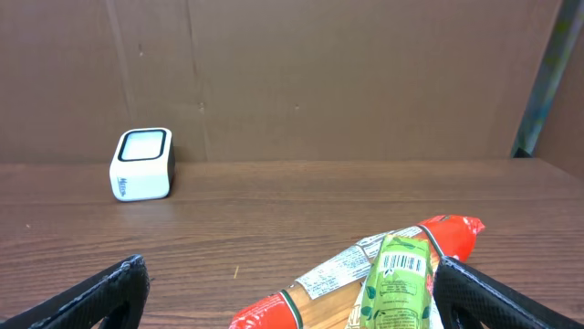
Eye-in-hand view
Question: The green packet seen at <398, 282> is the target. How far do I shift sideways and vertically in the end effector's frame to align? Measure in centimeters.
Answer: It's 8 cm right and 10 cm down in the gripper's frame.

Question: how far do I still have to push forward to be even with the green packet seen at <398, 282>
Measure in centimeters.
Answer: About 9 cm, forward only.

